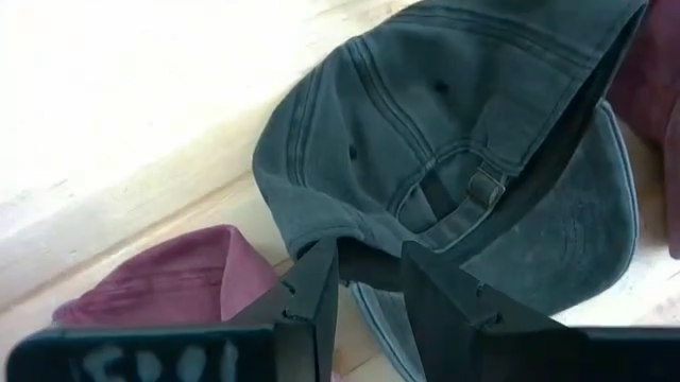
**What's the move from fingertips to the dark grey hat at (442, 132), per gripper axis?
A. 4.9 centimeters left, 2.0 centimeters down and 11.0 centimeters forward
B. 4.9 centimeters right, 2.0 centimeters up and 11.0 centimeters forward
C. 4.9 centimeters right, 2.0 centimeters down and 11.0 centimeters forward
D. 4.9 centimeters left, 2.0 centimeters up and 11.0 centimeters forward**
B

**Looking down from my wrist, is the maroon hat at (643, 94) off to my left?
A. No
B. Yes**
A

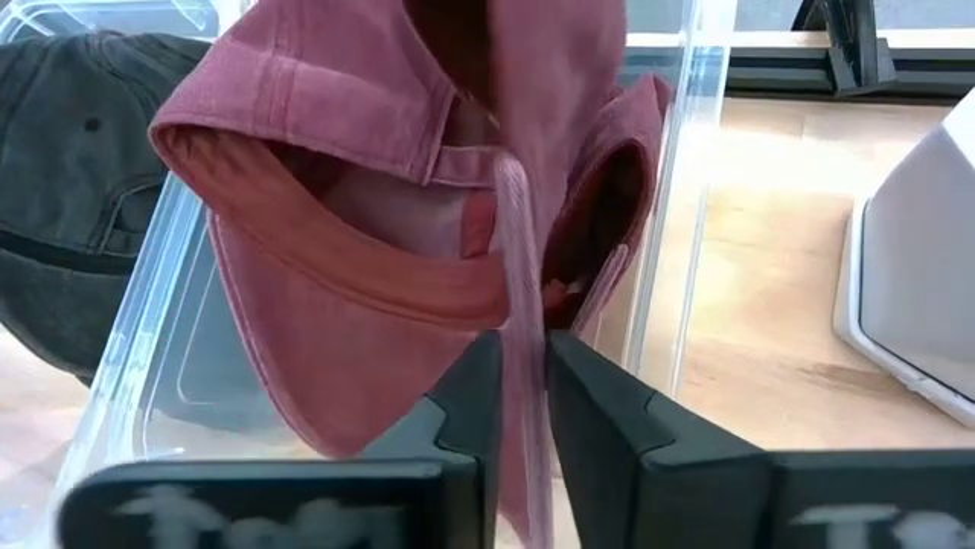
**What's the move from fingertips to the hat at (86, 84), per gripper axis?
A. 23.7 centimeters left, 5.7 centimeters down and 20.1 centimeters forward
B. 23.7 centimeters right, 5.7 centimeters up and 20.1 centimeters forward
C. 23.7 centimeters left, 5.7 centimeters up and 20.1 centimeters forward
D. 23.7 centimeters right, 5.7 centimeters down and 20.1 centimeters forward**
C

